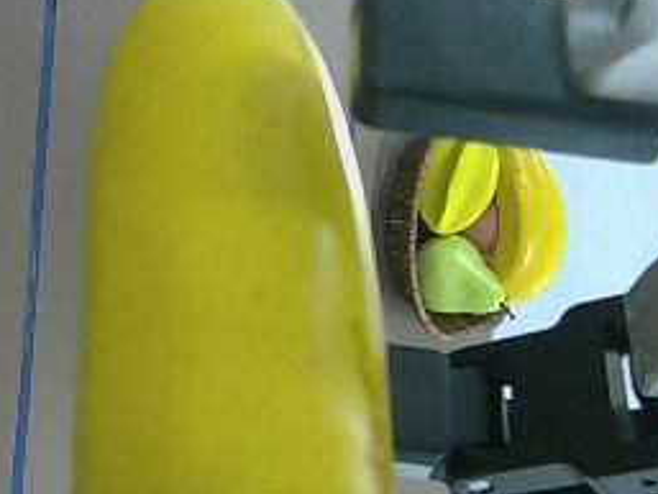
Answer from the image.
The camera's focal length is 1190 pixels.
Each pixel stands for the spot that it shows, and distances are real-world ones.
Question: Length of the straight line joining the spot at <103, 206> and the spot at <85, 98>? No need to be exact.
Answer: 0.57m

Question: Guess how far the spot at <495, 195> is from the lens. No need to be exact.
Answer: 1.17m

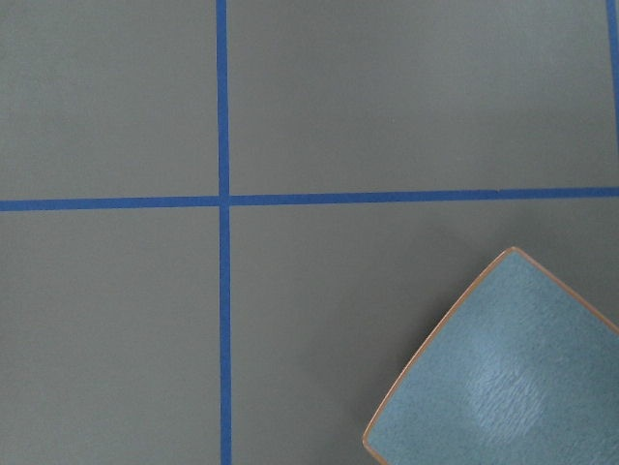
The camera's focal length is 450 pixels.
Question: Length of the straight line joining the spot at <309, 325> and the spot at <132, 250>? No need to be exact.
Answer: 0.18m

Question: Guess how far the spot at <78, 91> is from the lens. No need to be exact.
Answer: 0.43m

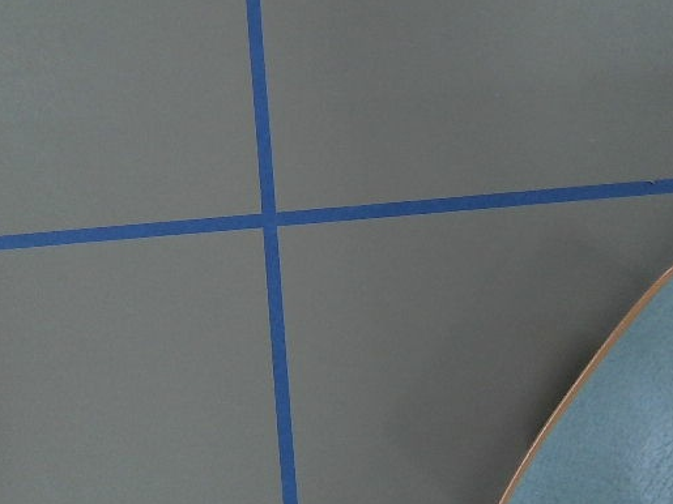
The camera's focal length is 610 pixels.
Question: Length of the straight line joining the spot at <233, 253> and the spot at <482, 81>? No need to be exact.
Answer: 0.22m

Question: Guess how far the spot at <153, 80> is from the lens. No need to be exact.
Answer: 0.44m

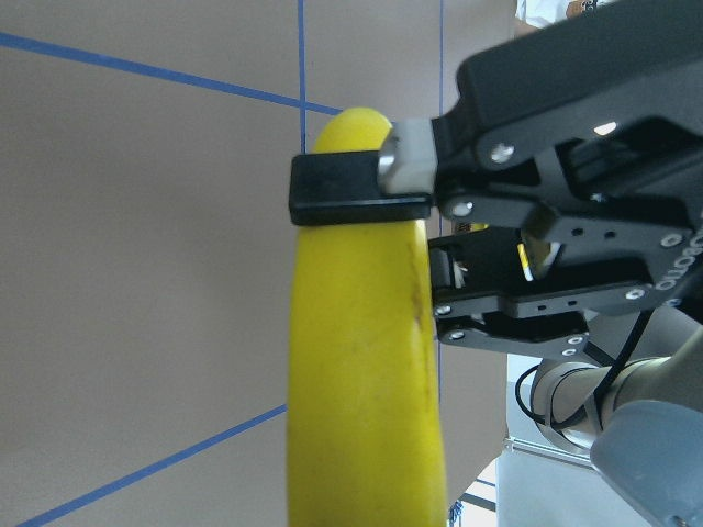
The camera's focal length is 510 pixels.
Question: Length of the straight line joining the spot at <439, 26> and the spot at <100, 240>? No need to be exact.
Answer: 0.77m

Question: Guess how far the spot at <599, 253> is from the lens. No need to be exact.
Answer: 0.15m

